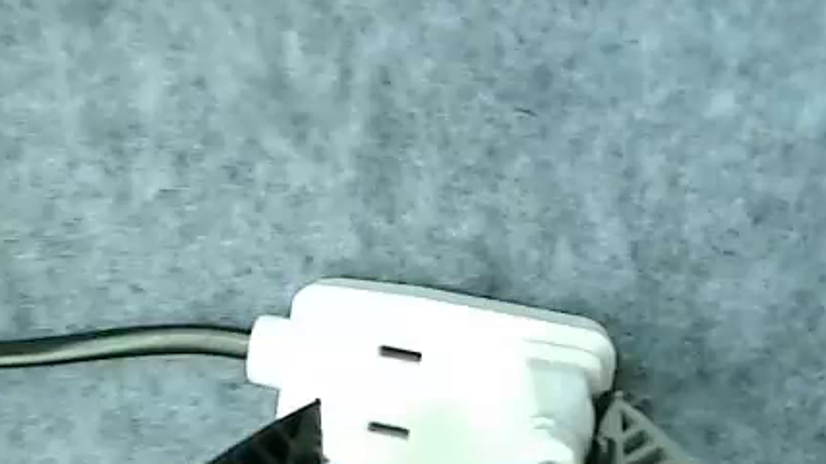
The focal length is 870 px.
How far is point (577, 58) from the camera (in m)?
0.133
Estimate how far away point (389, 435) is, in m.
0.141
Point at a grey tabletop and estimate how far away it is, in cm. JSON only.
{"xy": [627, 74], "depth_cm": 13.2}
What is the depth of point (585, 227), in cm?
14.1
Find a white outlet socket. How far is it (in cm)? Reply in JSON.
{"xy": [434, 383], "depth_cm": 13.8}
